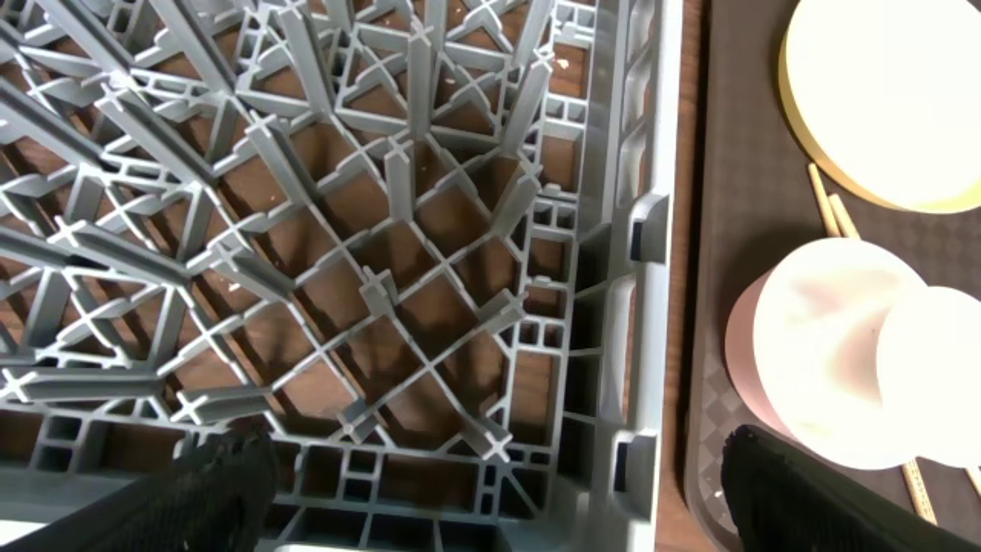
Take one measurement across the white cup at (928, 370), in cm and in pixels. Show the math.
Physical size ≈ 7.5 cm
Edge pixels: (928, 287), (928, 459)
Size in pixels = 459 - 287 = 172 px
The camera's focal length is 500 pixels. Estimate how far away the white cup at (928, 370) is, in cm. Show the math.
Distance from the camera = focal length × physical size / size in pixels = 500 × 7.5 / 172 = 21.8 cm
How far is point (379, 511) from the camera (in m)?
0.24
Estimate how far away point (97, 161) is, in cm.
25.0
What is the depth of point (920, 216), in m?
0.34
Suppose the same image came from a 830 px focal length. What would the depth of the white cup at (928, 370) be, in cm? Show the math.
Distance from the camera = focal length × physical size / size in pixels = 830 × 7.5 / 172 = 36.2 cm
